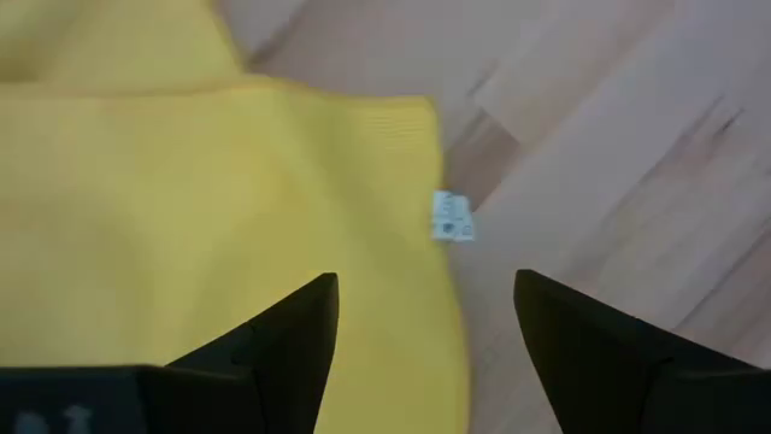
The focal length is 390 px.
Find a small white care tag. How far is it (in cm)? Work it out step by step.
Pixel: (451, 221)
Endpoints: (453, 194), (453, 240)
Size in the image = 240 − 194 = 46 px
Real size ≈ 2.0 cm
Distance = focal length × real size / size in the image = 390 × 2.0 / 46 = 17.0 cm
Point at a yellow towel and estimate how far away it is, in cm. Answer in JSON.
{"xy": [207, 182], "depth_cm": 18.7}
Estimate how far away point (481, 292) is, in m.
0.175
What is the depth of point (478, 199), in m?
0.178
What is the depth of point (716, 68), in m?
0.174
